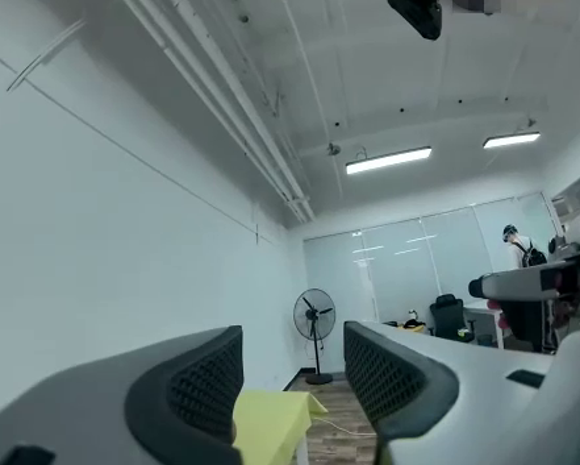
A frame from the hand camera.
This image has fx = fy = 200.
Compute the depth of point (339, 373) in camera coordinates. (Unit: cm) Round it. Roughly 260 cm from the viewpoint.
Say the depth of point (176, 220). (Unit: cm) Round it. Its depth is about 125 cm.
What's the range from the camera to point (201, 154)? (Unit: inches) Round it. It's about 65 in away.
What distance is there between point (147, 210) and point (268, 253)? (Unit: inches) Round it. About 70 in apart.
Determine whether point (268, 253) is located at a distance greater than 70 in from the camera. yes
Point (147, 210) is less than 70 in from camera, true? yes
